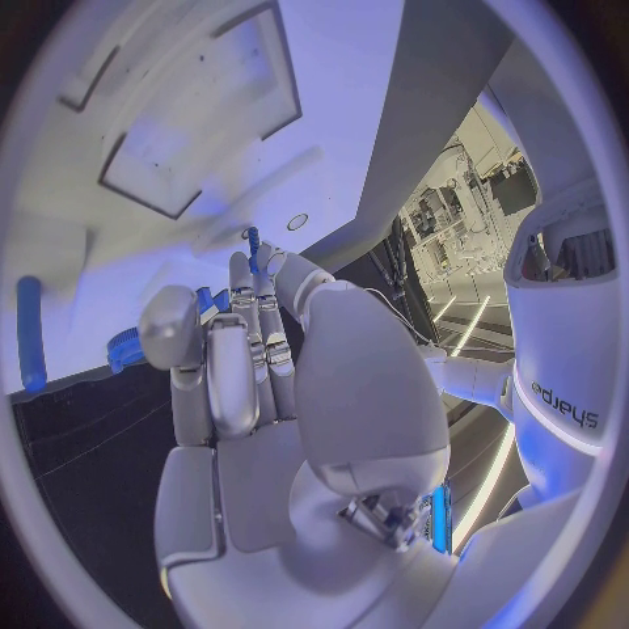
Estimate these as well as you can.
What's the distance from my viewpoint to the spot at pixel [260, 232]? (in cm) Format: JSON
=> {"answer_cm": 14.5}
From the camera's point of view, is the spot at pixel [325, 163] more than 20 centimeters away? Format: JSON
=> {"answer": false}
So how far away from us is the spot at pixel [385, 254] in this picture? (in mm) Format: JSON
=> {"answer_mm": 711}
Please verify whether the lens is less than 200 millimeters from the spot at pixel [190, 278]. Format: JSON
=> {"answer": true}
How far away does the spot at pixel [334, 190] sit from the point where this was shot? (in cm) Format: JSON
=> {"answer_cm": 15.0}
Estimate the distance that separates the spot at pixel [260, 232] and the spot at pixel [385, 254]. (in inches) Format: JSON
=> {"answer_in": 27.6}
